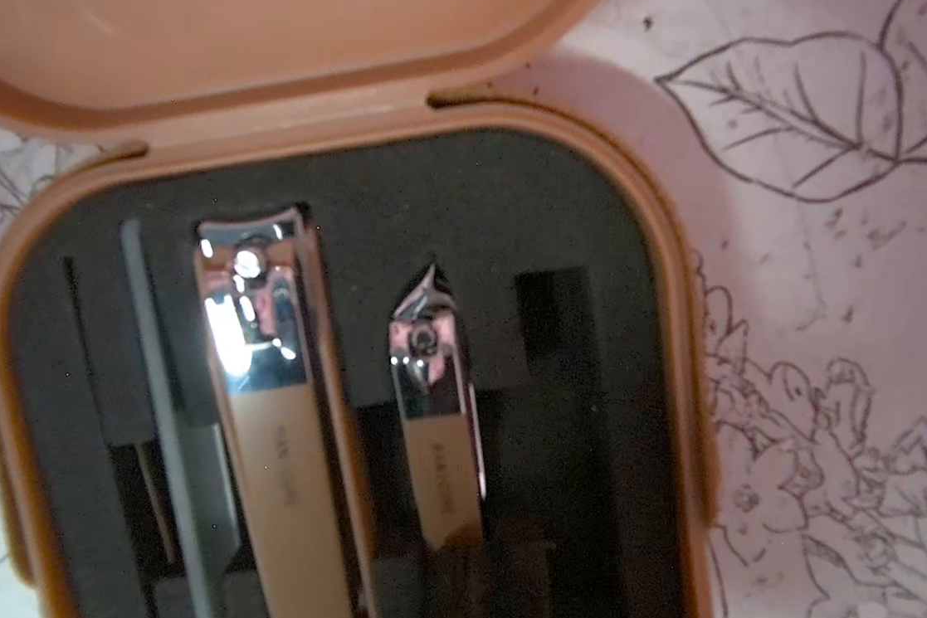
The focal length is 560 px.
**Question:** To slide the grey file horizontally in the image until it touches the small clipper at (433, 430), which way does the grey file move, right or left?
**Answer:** Right

**Question:** Is this statement true or false: the grey file is not to the right of the small clipper at (433, 430)?
**Answer:** True

**Question:** Pushing the large clipper at (283, 464) from its left side in the image, would it travel toward the edge or the middle of the photo?
**Answer:** The middle

